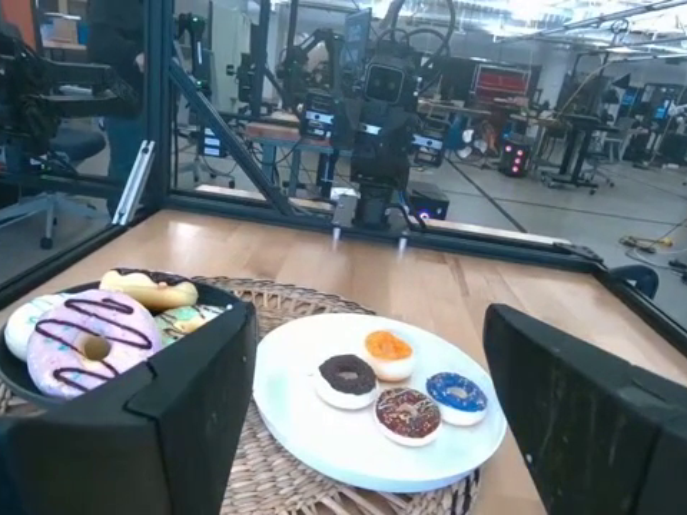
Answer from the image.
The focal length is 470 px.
Input: Is point x=342, y=464 farther from the camera than point x=568, y=37?
Output: no
Input: Is point x=566, y=472 farther from the camera than point x=428, y=425?
Output: no
Input: Is point x=311, y=276 farther from the camera than point x=5, y=206?
Output: no
Input: Is the camera more than 60 cm away from point x=354, y=186?
Output: yes
